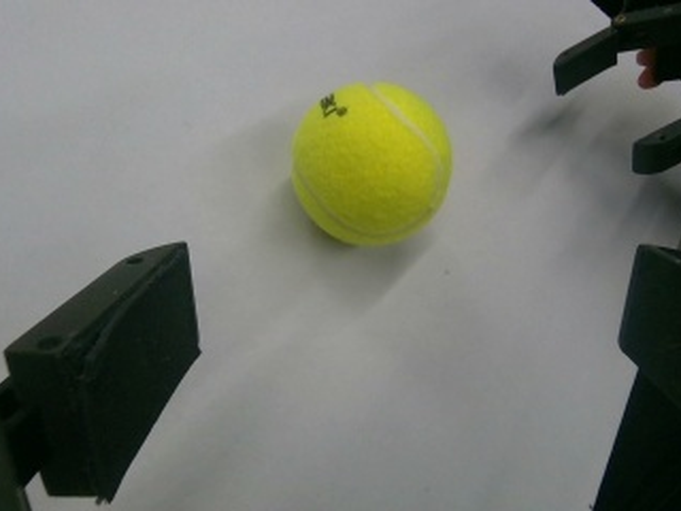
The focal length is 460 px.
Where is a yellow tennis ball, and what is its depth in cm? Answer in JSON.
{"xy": [371, 175], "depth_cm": 16.3}
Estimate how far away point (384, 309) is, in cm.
20.5
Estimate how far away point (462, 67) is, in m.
0.308
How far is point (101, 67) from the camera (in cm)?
20.5
